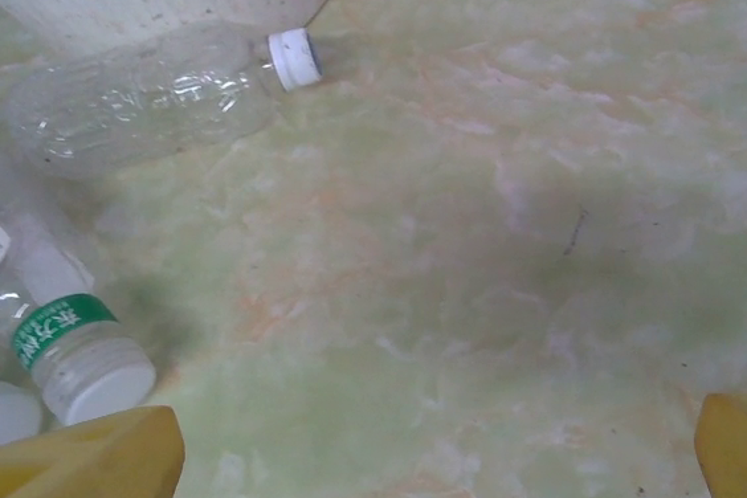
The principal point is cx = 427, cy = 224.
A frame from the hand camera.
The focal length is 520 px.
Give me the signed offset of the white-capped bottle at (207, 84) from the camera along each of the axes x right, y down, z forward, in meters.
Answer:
(-0.115, -0.074, 0.268)
